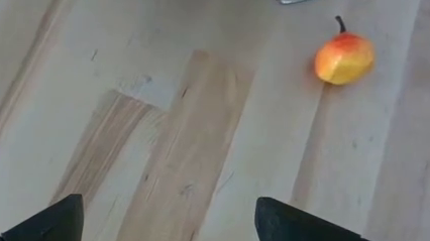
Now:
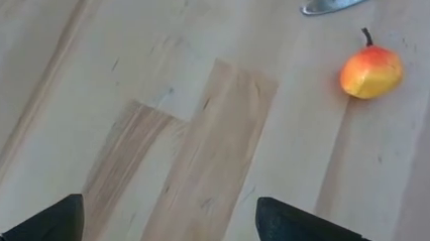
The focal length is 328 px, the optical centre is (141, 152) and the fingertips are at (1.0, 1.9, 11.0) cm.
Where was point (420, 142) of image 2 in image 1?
[392, 128]
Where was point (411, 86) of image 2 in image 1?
[383, 72]
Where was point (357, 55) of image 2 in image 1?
[331, 43]
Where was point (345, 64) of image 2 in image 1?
[319, 51]
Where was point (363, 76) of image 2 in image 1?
[337, 62]
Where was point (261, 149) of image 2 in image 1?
[239, 137]
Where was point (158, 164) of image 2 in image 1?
[138, 153]
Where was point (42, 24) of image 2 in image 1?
[20, 15]
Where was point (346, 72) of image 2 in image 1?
[320, 59]
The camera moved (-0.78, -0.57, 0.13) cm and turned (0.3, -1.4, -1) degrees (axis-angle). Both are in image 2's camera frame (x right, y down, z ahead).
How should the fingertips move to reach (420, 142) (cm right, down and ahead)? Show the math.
In image 1: (392, 128)
Lens distortion: small
Corrected for the turn = (392, 128) rotated by (-0.3, 1.4, 1) degrees = (405, 134)
Parallax in x = 405 - 420 = -15 px
Pixels from centre = 405 - 141 = 264 px
Depth = (focal length × move right - pixels from centre × move ahead) / parallax = (328 × (-0.78) - 264 × 0.13) / (-15) = (-255.84 - 34.32) / (-15) = -290.16 / (-15) = 19.3 cm
Right of the camera ≈ 16.7 cm
Down from the camera ≈ -0.6 cm
From the fingertips = (right, down, depth) - fingertips = (16.7, -0.6, 19.3) - (1.0, 1.9, 11.0) = (15.7, -2.5, 8.3) cm
Would closing now pinch that exact spot? no
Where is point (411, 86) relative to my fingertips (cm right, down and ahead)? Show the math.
In image 1: (383, 72)
Lens distortion: small
Corrected for the turn = (383, 72) rotated by (-0.3, 1.4, 1) degrees = (397, 77)
Parallax in x = 397 - 411 = -14 px
Pixels from centre = 397 - 141 = 256 px
Depth = (focal length × move right - pixels from centre × move ahead) / parallax = (328 × (-0.78) - 256 × 0.13) / (-14) = (-255.84 - 33.28) / (-14) = -289.12 / (-14) = 20.7 cm
Right of the camera ≈ 17.3 cm
Down from the camera ≈ -4.2 cm
From the fingertips = (right, down, depth) - fingertips = (17.3, -4.2, 20.7) - (1.0, 1.9, 11.0) = (16.3, -6.1, 9.7) cm
Would closing now pinch that exact spot? no
